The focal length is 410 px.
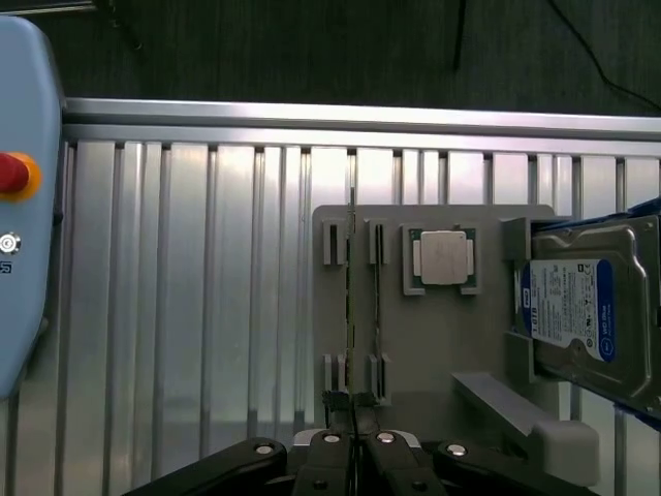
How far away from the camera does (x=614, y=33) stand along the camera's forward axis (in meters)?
1.259

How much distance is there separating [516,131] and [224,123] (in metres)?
0.258

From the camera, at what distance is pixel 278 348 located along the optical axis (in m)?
0.344

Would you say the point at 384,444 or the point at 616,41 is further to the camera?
the point at 616,41

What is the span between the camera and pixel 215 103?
34.8cm

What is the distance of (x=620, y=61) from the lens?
4.114 ft

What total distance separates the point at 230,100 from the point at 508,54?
85.6 centimetres

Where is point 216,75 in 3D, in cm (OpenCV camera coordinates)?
(-33.3, -51.9, 118.8)

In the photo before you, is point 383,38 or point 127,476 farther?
point 383,38

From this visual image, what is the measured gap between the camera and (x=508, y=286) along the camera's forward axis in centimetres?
34.3

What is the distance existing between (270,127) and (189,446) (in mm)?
280

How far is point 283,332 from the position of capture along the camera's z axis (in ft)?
1.130

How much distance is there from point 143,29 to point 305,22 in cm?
47.9

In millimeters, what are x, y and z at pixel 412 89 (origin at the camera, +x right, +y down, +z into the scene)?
(249, -490, 1215)

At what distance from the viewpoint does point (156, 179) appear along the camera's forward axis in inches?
13.55

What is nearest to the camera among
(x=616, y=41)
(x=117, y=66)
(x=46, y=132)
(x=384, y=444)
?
(x=384, y=444)

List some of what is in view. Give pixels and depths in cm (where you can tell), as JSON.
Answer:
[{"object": "ram", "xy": [351, 300]}, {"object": "grey holder", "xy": [434, 341], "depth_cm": 33.9}, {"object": "table", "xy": [186, 309], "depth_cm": 34.1}]

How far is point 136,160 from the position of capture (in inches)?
13.54
